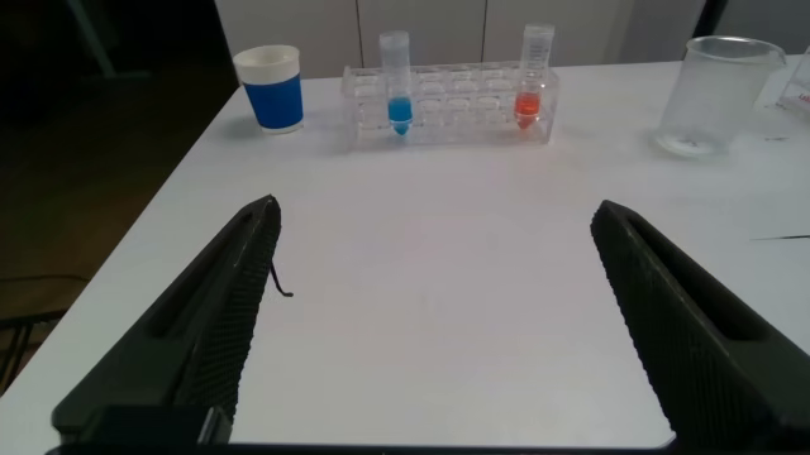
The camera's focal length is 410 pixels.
Sanity check: how long is the blue paper cup at 268,68 really in centimetres? -> approx. 10.7 cm
the blue paper cup at 268,68 how wide
(in centimetres) -> approx. 6.4 cm
